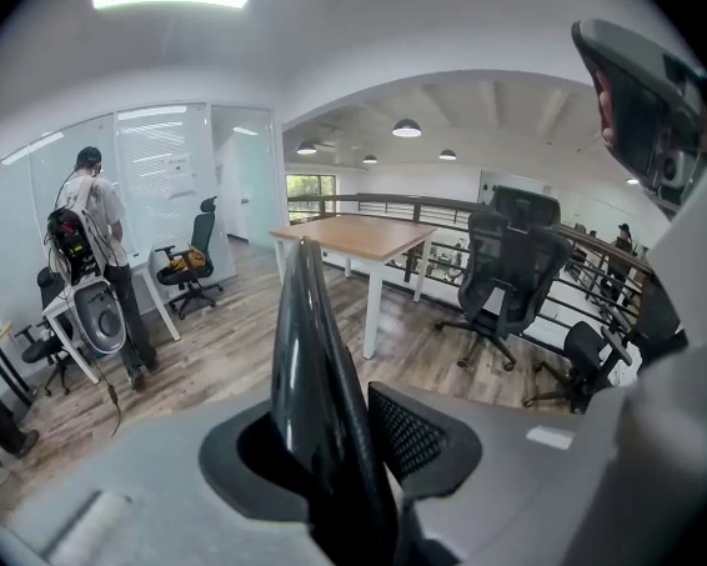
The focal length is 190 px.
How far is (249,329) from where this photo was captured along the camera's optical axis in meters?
1.51

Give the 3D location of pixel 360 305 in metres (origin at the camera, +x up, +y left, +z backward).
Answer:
(-0.222, -0.069, -1.861)

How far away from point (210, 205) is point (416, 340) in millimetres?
2548

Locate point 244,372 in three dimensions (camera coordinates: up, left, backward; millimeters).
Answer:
(-623, 750, -1104)

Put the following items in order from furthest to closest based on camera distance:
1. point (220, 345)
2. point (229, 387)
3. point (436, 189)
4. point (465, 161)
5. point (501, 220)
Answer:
point (436, 189), point (465, 161), point (220, 345), point (229, 387), point (501, 220)

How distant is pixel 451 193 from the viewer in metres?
6.24

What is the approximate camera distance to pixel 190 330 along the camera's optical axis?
1.42 meters

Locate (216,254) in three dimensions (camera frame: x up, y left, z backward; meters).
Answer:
(0.412, 1.863, -2.212)

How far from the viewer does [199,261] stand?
1.65m

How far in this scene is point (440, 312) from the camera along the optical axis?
5.756 feet

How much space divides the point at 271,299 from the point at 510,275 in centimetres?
206.7

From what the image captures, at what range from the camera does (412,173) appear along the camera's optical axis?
6508 mm

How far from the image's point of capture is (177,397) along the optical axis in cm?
83.0

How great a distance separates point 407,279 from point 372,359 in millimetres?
1163

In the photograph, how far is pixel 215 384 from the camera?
99.1cm

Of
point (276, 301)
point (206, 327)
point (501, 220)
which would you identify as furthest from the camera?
point (276, 301)

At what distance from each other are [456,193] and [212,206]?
7320 mm

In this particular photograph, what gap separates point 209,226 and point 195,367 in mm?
1455

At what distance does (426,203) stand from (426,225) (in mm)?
258

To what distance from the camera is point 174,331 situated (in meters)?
1.24

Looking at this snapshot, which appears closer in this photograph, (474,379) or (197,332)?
(474,379)

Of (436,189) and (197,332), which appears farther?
(436,189)

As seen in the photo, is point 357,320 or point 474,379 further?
point 357,320
